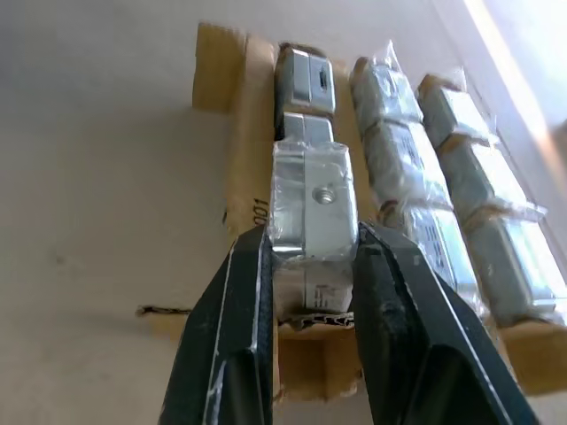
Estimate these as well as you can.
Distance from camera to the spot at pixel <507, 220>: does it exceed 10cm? Yep.
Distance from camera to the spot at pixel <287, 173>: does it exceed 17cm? Nope.
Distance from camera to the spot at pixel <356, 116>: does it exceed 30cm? Nope.
